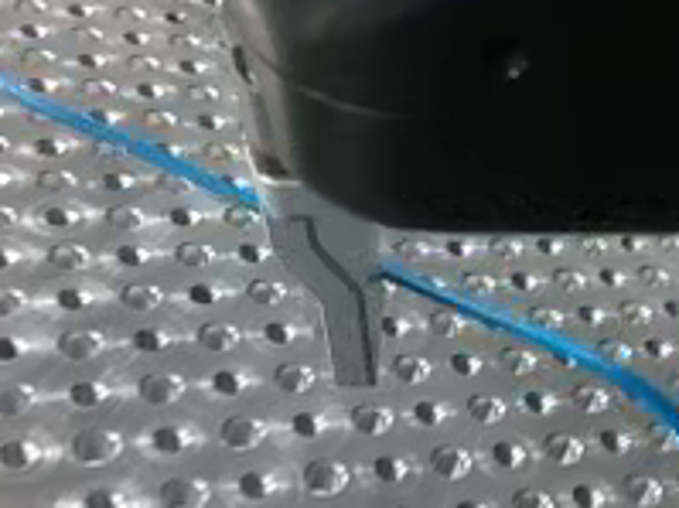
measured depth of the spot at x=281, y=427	0.222 m.
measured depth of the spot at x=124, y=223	0.267 m.
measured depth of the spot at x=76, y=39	0.326 m.
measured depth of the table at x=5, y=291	0.239 m.
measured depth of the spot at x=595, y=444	0.233 m.
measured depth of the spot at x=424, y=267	0.271 m.
